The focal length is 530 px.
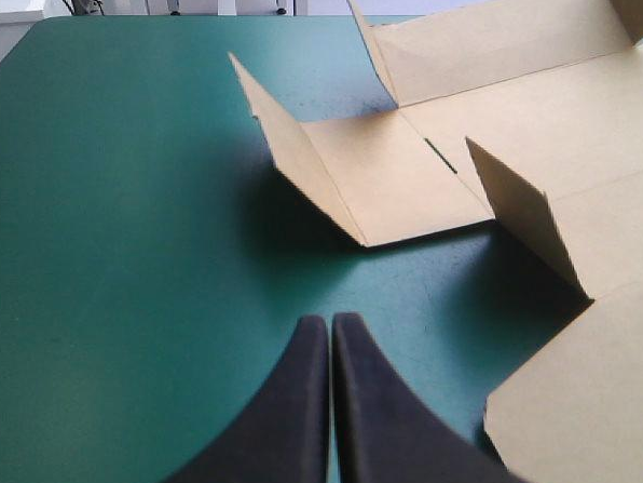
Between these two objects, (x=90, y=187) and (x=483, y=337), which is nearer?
(x=483, y=337)

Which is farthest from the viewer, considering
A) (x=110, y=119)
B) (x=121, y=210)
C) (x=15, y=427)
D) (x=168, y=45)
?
(x=168, y=45)

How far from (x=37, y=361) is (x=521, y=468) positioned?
0.271 m

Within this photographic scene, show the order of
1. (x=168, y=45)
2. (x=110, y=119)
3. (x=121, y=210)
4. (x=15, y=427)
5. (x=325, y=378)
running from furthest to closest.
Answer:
(x=168, y=45) → (x=110, y=119) → (x=121, y=210) → (x=15, y=427) → (x=325, y=378)

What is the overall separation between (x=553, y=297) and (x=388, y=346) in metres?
0.119

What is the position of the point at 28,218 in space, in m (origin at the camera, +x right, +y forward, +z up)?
(-0.221, 0.407, 0.017)

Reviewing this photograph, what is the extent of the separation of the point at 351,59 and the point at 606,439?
18.80 inches

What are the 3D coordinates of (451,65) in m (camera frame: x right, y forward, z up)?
(0.136, 0.551, 0.184)

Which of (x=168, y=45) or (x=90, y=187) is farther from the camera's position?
(x=168, y=45)

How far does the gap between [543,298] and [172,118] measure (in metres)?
0.370

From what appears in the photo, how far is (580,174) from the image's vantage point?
1.502 feet

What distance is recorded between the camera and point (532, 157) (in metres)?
0.475

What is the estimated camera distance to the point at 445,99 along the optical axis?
0.549 metres

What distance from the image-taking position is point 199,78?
584 mm

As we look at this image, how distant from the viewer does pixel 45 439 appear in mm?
283

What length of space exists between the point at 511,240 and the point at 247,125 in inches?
10.45

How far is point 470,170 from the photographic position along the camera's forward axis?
45.7 cm

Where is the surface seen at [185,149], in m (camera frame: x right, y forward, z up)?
(-0.123, 0.479, 0.083)

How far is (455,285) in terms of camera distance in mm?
363

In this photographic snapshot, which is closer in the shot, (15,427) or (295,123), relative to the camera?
(15,427)

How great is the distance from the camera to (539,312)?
34.6 centimetres

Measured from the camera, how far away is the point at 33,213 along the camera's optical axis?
0.412 metres

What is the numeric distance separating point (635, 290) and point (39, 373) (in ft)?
1.234
